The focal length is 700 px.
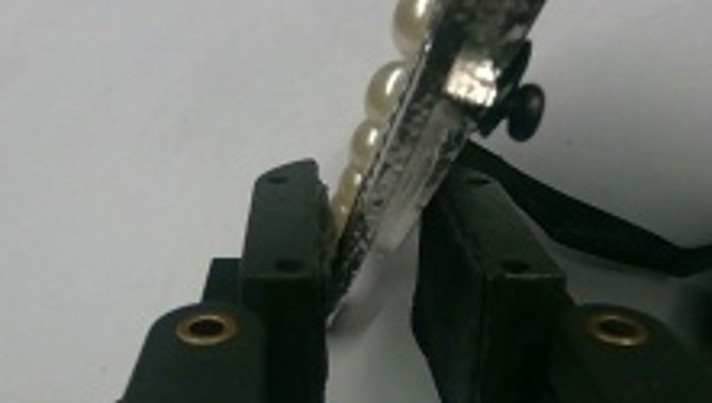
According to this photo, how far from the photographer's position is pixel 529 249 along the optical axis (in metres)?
0.088

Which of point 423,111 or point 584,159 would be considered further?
point 584,159

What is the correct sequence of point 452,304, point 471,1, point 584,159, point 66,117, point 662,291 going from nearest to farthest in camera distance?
point 471,1 < point 452,304 < point 662,291 < point 584,159 < point 66,117

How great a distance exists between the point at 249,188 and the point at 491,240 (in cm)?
10.3

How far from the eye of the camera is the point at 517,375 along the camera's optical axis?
8.4cm

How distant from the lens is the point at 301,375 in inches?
3.26

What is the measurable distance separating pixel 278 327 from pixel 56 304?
0.339ft

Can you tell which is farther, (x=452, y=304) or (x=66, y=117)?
(x=66, y=117)

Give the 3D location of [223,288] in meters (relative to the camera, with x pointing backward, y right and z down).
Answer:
(-0.093, -0.018, 0.012)

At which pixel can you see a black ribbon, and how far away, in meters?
[678,253], 0.154 meters

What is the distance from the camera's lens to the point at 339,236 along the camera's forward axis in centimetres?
10.0

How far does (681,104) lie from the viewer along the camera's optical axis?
185mm

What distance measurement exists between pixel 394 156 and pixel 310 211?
0.021 m

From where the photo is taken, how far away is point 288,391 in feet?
0.272

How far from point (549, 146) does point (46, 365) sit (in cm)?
13.2

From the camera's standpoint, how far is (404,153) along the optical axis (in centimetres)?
8.2

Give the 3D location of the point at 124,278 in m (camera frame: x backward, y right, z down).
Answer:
(-0.167, -0.056, 0.019)

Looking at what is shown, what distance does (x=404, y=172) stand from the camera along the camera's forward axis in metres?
0.085
